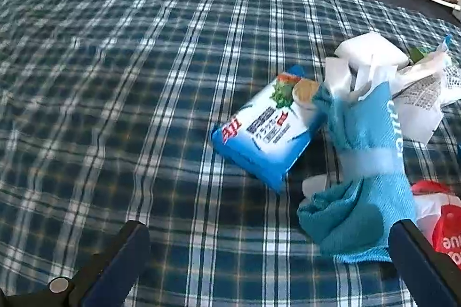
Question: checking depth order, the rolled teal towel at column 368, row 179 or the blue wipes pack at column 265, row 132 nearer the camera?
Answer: The rolled teal towel

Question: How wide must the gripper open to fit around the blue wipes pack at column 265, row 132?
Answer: 1.7 inches

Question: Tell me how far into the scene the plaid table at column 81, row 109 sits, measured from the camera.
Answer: 6.9 inches

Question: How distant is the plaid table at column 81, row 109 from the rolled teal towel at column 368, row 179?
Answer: 7.6 inches

